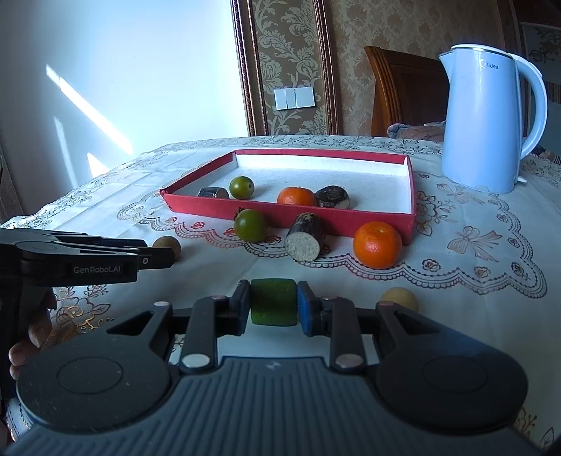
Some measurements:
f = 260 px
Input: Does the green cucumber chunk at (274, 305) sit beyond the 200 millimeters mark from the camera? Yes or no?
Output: no
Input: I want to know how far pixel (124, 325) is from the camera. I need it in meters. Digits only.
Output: 0.069
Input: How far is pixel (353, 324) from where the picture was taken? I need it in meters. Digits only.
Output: 0.074
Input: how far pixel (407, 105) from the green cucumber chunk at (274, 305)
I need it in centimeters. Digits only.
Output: 133.5
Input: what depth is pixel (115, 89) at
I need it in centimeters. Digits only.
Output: 83.7
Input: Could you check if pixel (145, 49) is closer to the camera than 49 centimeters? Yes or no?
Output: no
